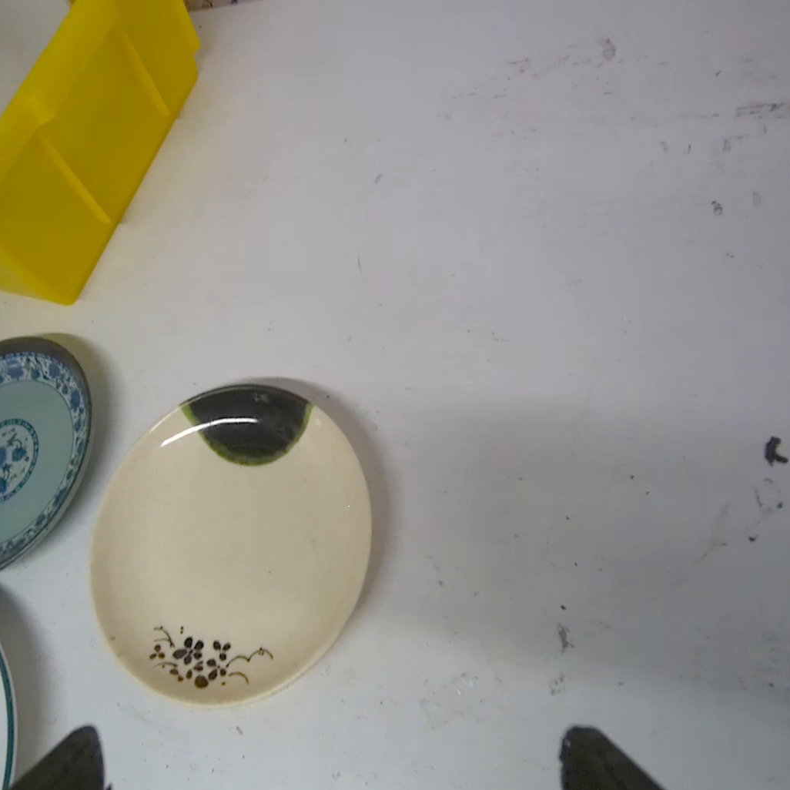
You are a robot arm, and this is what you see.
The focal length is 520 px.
Moving the cream plate near x=232, y=543 away from the photo's centre by pulling: which side is the puller on, left or right?
Answer:
left
Turning the photo upside down by spinning it 180 degrees, on which side would the cream plate near x=232, y=543 appear, right or left?
Answer:
right
